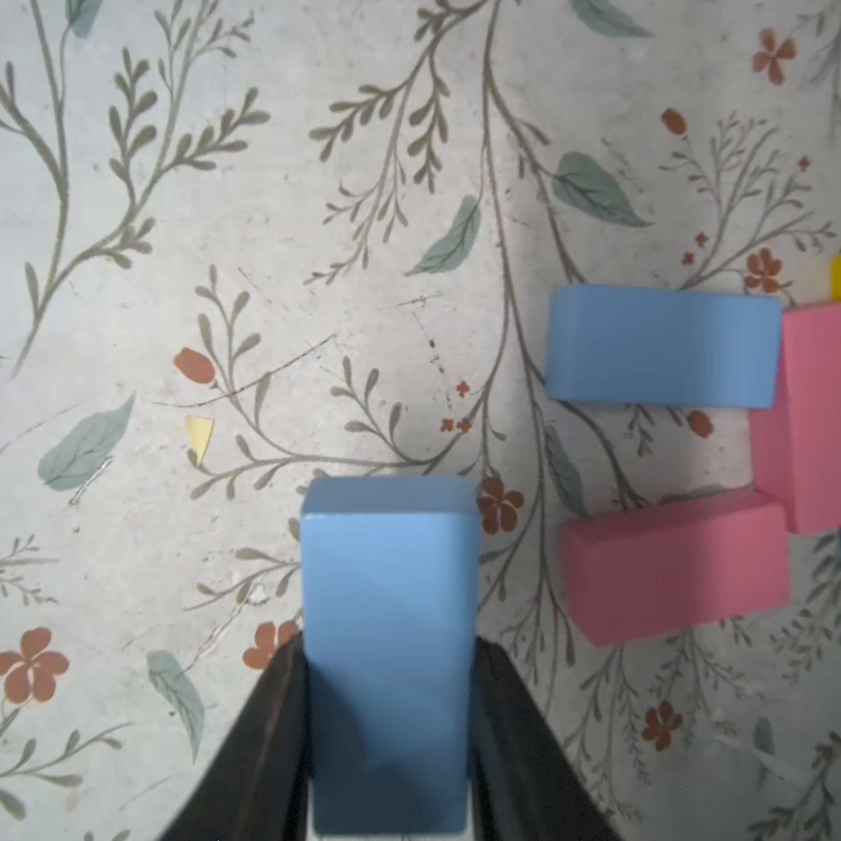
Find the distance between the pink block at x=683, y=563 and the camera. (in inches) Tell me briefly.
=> Seen from the camera, the pink block at x=683, y=563 lies at a depth of 5.5in.
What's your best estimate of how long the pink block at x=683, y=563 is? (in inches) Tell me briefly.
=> The physical length of the pink block at x=683, y=563 comes to roughly 2.5in.
